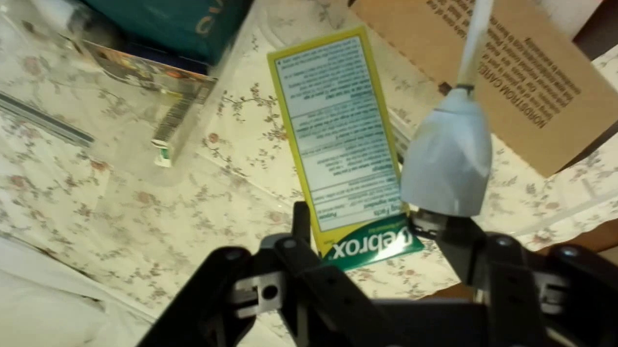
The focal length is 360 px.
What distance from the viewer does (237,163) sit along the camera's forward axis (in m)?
0.768

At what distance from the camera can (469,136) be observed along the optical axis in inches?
5.75

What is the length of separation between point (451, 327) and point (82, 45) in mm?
436

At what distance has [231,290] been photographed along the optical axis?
101 mm

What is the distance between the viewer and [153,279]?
104.7 cm

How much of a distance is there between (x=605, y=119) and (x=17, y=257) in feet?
4.286

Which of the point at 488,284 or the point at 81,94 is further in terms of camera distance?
the point at 81,94

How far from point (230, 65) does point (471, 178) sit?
55.9cm

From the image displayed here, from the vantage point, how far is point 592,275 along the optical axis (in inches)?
4.06

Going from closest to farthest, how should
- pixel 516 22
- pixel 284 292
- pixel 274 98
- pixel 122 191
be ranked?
1. pixel 284 292
2. pixel 516 22
3. pixel 274 98
4. pixel 122 191

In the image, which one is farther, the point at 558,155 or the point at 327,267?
the point at 558,155

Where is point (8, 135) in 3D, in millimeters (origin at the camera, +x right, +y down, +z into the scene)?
(-641, -82, 767)

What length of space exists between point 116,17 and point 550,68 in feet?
1.380

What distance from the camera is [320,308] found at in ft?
0.284

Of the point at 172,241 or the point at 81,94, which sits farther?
the point at 172,241

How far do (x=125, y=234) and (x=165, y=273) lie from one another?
6.68 inches

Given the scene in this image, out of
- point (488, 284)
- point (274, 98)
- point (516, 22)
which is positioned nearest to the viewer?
point (488, 284)

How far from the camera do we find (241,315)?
11.4 centimetres

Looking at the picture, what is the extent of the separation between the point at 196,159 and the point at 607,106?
68.4 centimetres

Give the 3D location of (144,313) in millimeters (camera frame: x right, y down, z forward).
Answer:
(-539, 458, 1167)

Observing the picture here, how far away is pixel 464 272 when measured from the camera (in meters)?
0.136

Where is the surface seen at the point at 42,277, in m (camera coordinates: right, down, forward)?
(-0.766, 0.300, 1.030)

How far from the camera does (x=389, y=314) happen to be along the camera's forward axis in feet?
0.296
